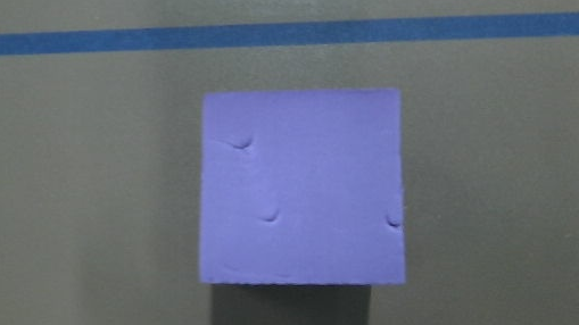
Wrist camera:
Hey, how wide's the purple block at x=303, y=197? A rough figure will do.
Around 6 cm, I'd say.
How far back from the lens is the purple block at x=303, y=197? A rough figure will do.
16 cm or so.
